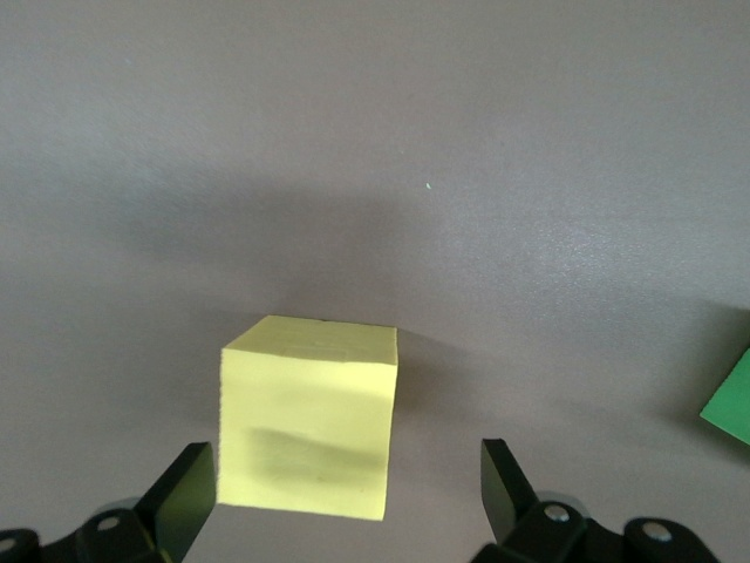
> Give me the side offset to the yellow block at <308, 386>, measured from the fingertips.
left by 13 millimetres
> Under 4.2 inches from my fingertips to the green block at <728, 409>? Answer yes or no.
no
